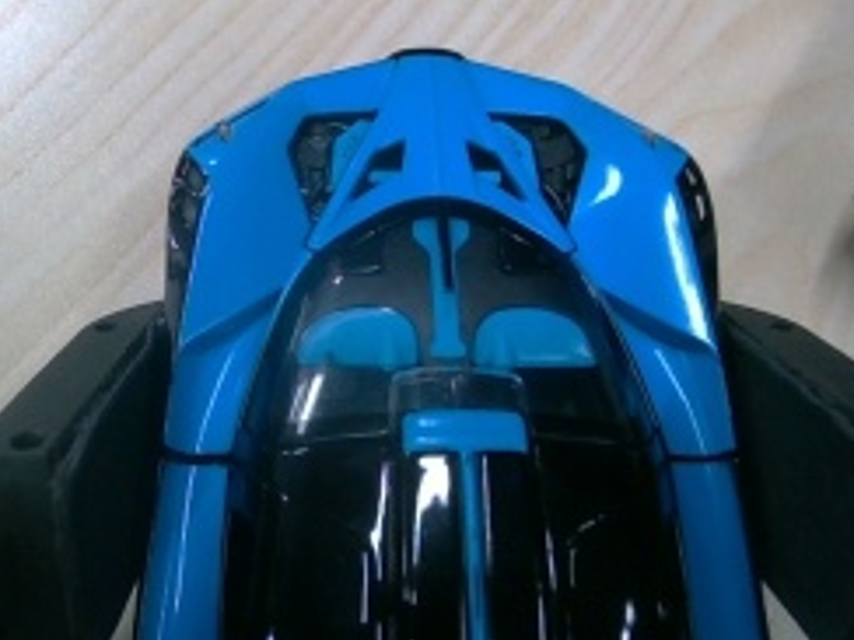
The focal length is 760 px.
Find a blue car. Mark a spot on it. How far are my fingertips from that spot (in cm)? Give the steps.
Where the fingertips would meet: pixel (425, 355), depth ≈ 11.4 cm
Blue car: pixel (449, 540), depth ≈ 6.3 cm
Ahead = object depth − fingertip depth = 6.3 − 11.4 = -5.1 cm
Right of the fingertips ≈ -0.2 cm
Down from the fingertips ≈ 1.2 cm
Distance = √(ahead² + right² + down²) = √((-5.1)² + (-0.2)² + 1.2²) = 5.2 cm
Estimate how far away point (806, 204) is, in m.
0.123
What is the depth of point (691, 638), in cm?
6.7
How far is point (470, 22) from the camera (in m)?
0.136
